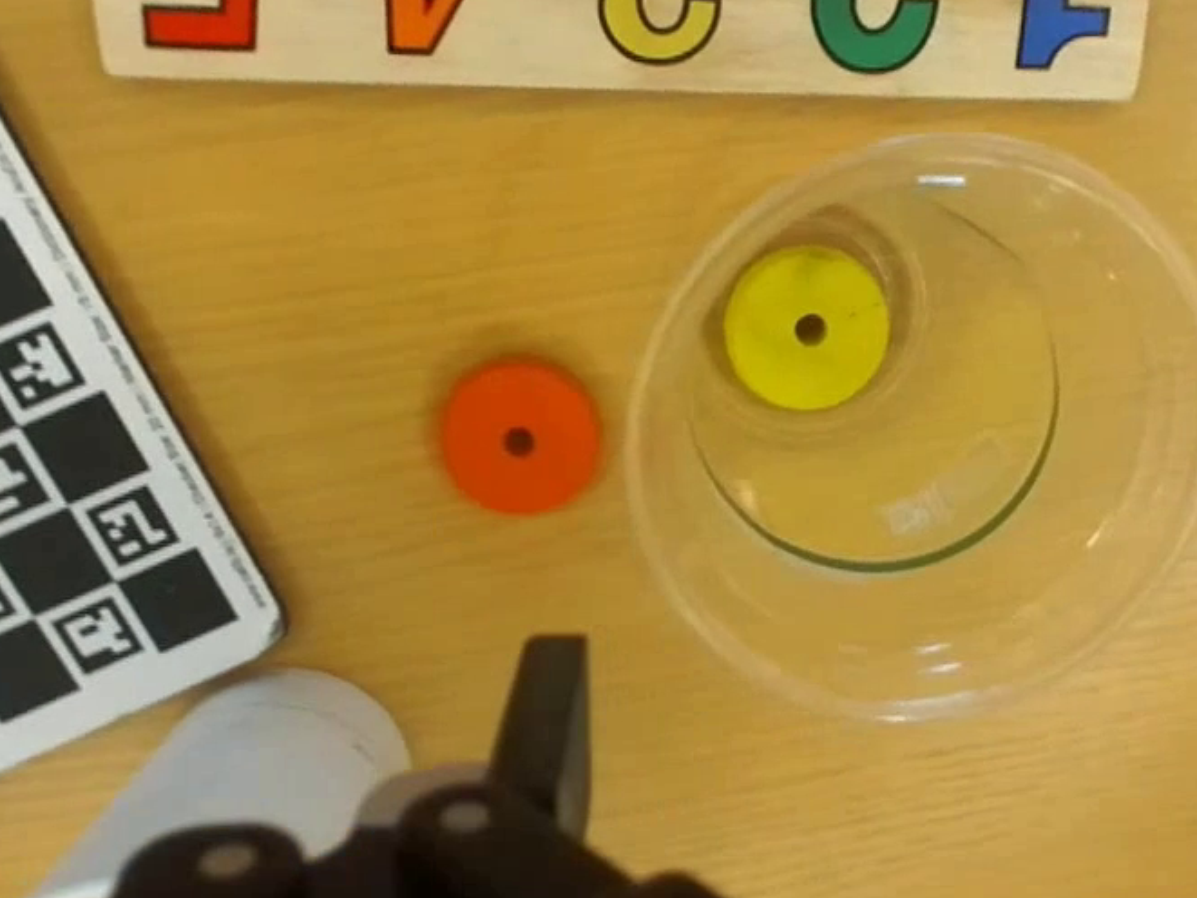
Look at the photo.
<question>Tell me the width of the yellow disc in the real world.</question>
<answer>~39 mm.</answer>
